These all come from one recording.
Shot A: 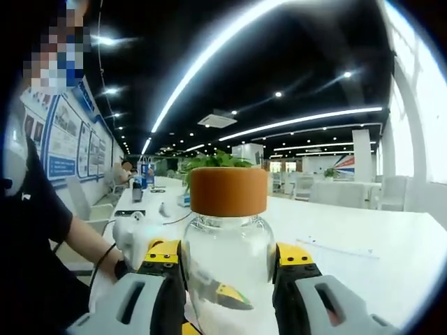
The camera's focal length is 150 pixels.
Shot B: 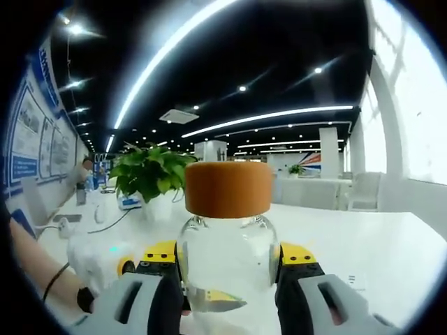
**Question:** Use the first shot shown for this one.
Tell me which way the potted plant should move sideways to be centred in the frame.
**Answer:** left

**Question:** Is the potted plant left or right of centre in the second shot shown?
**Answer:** left

